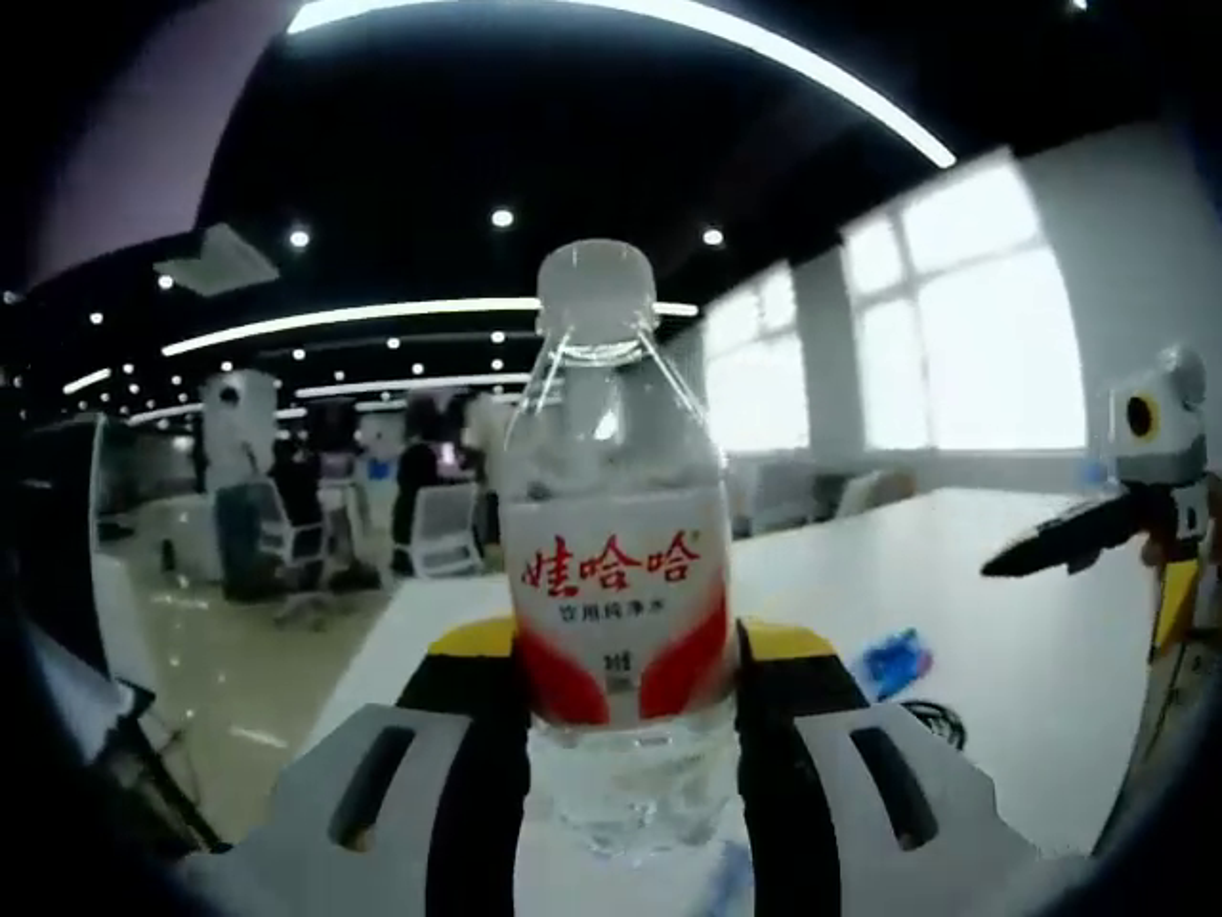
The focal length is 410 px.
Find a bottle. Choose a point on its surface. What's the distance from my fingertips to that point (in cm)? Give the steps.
Where the fingertips would meet: at (617, 605), depth ≈ 12.4 cm
Bottle: at (613, 478), depth ≈ 7.8 cm
Forward = object depth - fingertip depth = 7.8 - 12.4 = -4.6 cm
Right of the fingertips ≈ 0.0 cm
Down from the fingertips ≈ -4.5 cm
Straight-line distance = √(forward² + right² + down²) = √((-4.6)² + 0.0² + (-4.5)²) = 6.4 cm
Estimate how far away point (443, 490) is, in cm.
210.6
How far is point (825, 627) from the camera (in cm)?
57.4
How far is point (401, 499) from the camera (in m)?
2.027
